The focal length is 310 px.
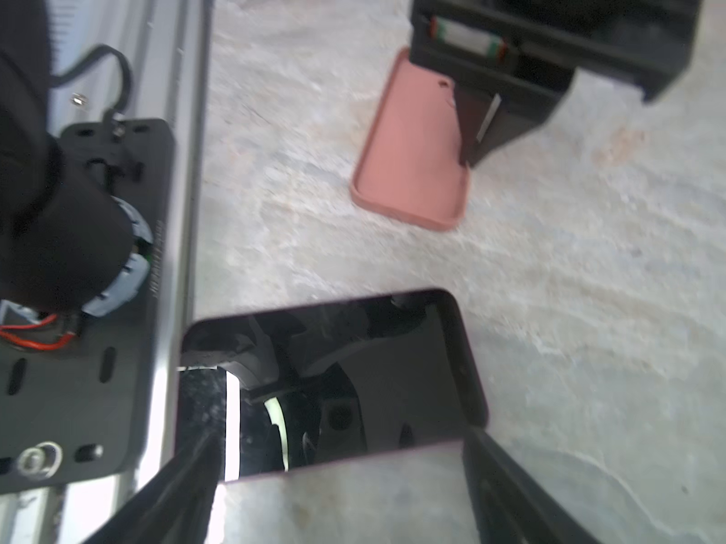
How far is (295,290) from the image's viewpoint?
170 millimetres

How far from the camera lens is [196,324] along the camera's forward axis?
0.152 meters

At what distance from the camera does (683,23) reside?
0.117m

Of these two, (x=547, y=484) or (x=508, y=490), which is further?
(x=547, y=484)

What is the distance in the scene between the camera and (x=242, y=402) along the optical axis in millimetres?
142

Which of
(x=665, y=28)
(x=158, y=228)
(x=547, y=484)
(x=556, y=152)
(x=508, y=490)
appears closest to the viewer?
(x=508, y=490)

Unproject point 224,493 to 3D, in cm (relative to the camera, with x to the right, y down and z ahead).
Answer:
(-6.1, 9.1, 13.0)

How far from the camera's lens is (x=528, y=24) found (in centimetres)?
11.7

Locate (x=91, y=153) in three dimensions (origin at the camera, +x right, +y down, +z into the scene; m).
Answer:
(-0.167, -0.068, 0.176)

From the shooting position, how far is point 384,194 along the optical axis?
20.1 centimetres

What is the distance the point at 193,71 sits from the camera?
0.230 meters

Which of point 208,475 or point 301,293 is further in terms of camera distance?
point 301,293

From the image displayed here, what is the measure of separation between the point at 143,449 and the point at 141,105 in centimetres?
21.4

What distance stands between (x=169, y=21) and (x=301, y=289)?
260 mm

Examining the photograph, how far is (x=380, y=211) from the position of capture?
195 millimetres

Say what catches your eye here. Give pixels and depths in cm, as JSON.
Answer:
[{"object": "phone", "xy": [377, 377], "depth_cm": 15.4}]

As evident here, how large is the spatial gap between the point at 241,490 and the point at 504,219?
7.99 inches

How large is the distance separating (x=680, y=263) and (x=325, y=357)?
22.7 cm
